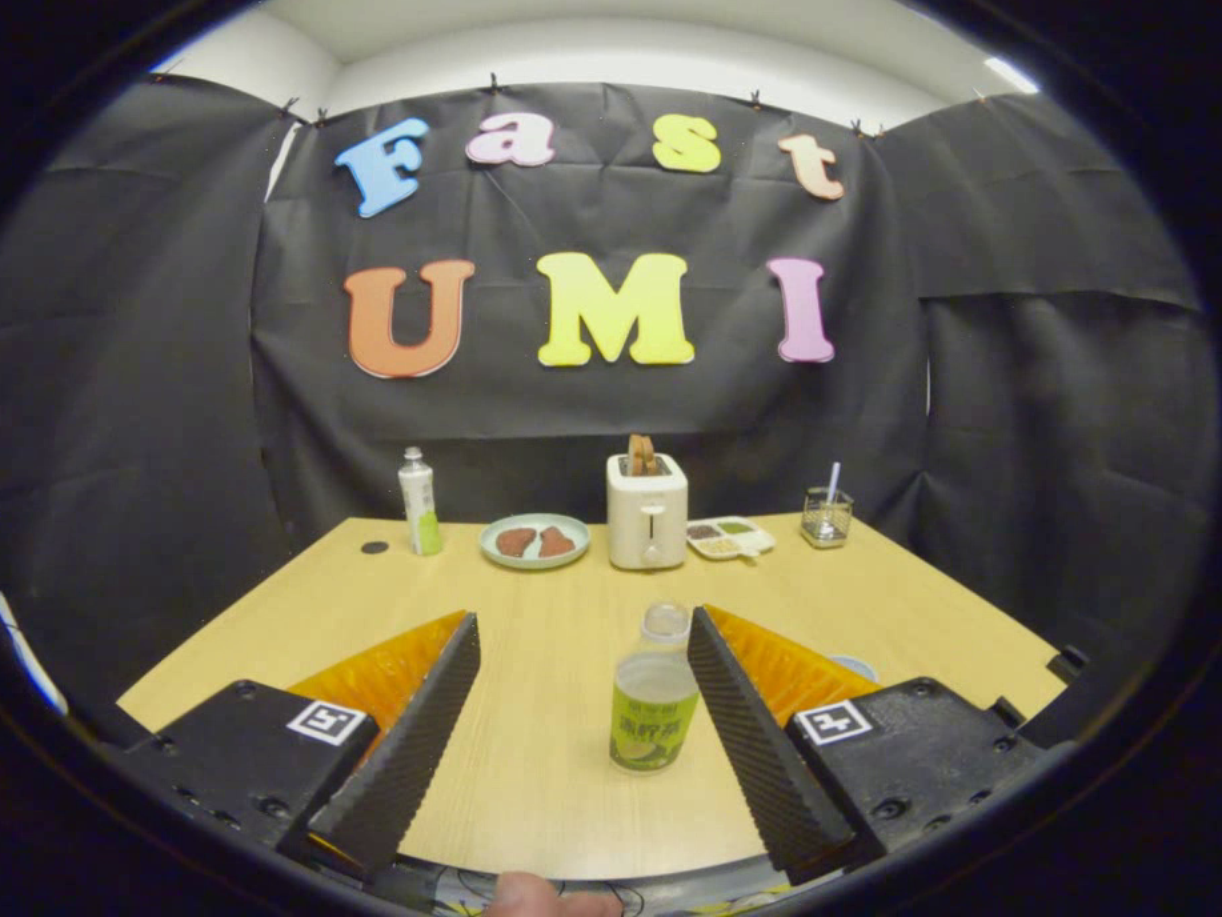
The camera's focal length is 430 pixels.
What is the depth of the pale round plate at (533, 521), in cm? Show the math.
Actual span ≈ 19.5 cm
Edge pixels: (480, 541), (588, 541)
Span in the image = 588 - 480 = 108 px
Distance from the camera = focal length * actual span / span in the image = 430 * 19.5 / 108 = 77.6 cm
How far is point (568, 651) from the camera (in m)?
0.438
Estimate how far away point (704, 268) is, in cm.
87.2
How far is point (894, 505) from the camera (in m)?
0.930
